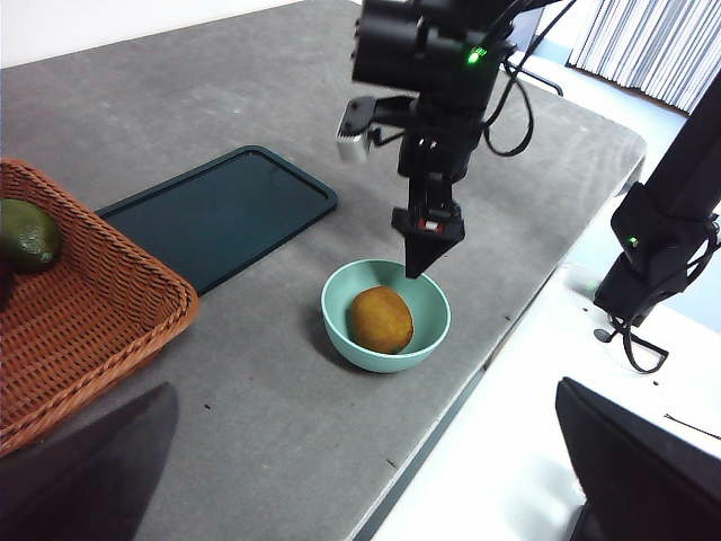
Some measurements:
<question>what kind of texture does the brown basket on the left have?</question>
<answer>it has a woven, wicker-like texture.</answer>
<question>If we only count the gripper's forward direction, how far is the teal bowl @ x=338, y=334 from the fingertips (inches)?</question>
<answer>The approach-axis offset between the TCP and the teal bowl @ x=338, y=334 is 11.3 inches.</answer>
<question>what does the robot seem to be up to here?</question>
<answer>it seems to be moving fruit between the basket and the bowl.</answer>
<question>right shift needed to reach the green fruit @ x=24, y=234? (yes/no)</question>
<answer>No</answer>
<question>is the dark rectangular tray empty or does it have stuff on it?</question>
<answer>looks empty</answer>
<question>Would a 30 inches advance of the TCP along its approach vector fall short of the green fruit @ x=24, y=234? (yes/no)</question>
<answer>No</answer>
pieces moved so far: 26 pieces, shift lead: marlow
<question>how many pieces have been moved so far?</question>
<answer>26 pieces</answer>
